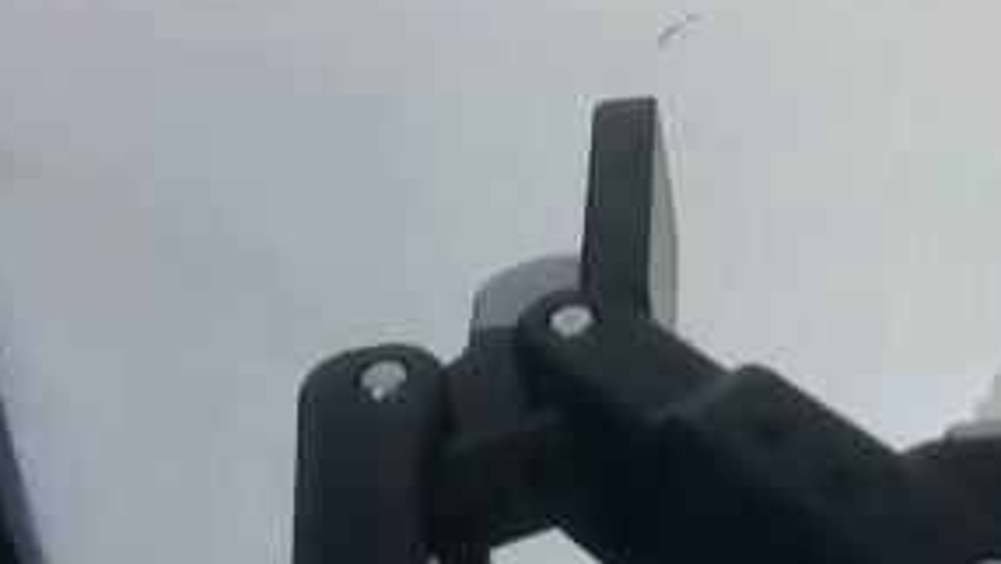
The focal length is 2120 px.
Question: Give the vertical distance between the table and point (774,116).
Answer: 0.0 cm

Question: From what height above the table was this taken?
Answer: 56.3 cm

